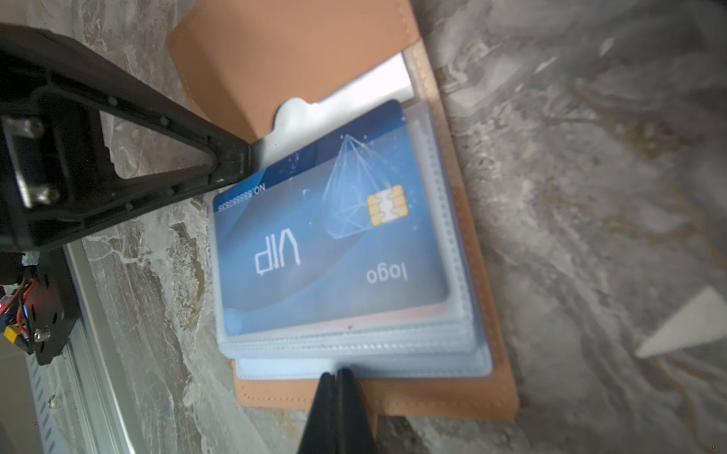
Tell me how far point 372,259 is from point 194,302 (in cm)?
11.1

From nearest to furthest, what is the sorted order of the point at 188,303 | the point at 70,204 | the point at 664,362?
the point at 664,362 < the point at 70,204 < the point at 188,303

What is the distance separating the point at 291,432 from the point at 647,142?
13.8cm

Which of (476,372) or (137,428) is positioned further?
(137,428)

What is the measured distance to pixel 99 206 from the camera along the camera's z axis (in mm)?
95

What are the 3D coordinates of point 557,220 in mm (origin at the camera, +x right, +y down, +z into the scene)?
(49, -2, 79)

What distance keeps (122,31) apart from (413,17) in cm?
22.5

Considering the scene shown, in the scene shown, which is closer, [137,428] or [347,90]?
[347,90]

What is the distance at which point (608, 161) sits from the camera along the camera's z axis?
7.6 centimetres

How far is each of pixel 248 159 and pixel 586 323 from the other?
11.9 cm

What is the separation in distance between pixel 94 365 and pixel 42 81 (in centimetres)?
20.2

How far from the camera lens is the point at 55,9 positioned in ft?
0.834

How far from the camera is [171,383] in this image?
0.482ft

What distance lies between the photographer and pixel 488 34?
8.7 cm

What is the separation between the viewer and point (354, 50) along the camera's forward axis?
94mm

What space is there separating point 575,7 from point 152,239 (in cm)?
20.5

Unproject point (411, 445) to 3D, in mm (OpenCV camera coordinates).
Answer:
(14, 63, 92)

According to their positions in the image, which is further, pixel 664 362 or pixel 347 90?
pixel 347 90

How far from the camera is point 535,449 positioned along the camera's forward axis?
0.080 meters

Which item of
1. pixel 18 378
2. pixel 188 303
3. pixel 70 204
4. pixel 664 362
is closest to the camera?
pixel 664 362

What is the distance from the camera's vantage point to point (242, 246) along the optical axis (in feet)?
0.339

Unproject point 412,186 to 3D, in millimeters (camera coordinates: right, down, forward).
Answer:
(12, -10, 78)

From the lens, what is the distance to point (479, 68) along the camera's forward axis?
0.088 m
